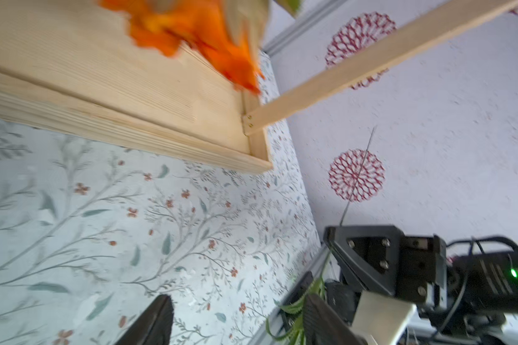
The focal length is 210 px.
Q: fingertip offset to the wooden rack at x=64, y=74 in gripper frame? 21 cm to the left; 9 cm up; 22 cm forward
